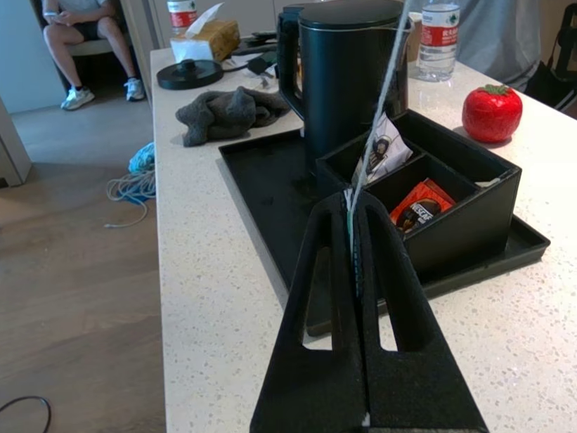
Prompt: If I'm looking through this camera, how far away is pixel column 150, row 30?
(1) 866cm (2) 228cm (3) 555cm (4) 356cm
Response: 2

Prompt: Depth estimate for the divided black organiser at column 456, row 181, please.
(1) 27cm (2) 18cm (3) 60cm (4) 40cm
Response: 4

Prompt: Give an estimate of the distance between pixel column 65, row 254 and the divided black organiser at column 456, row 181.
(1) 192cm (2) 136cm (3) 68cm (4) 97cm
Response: 1

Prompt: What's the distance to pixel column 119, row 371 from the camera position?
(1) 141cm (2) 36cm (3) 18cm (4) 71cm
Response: 1

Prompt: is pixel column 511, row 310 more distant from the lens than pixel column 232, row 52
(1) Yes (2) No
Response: 2

